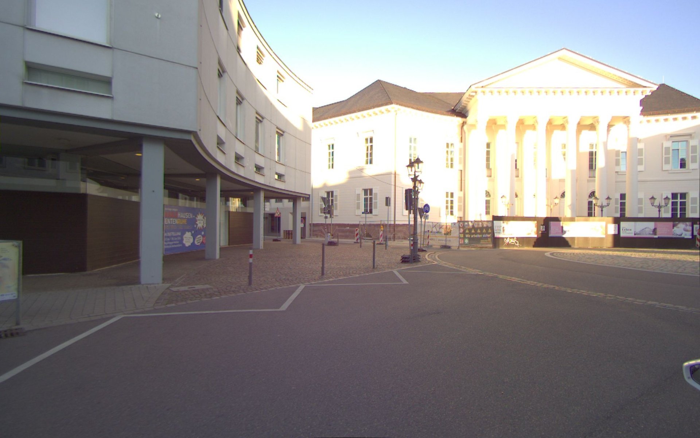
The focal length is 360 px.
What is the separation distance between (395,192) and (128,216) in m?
26.6

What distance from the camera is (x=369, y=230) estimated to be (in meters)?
37.6

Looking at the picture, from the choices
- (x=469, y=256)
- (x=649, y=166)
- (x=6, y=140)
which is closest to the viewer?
(x=6, y=140)

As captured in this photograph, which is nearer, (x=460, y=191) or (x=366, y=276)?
(x=366, y=276)

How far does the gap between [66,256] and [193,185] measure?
11037 millimetres

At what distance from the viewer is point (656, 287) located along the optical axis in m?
8.53

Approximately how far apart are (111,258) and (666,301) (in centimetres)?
1507

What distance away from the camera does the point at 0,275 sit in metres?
5.36

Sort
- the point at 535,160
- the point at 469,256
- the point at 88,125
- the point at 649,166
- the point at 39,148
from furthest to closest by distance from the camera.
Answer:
the point at 649,166, the point at 535,160, the point at 469,256, the point at 39,148, the point at 88,125

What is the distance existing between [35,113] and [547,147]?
42.9 metres

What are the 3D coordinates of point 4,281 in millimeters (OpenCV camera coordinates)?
(-5256, 872, 5412)

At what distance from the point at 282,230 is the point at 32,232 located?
107 ft

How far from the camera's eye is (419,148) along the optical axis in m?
38.1

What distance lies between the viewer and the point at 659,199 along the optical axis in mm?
38514

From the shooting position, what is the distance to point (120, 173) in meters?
15.5

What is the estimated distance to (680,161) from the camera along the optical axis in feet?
125

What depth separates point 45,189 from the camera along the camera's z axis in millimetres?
9829

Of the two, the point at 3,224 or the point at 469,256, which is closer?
the point at 3,224

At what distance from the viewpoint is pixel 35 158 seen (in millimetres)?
11943

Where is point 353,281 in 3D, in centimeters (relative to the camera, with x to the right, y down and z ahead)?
(2, 150, 936)

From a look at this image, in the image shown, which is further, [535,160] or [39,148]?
[535,160]

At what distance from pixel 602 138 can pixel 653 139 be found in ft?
17.4

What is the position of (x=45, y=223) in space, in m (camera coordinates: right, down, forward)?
(-8.40, 0.05, 9.80)
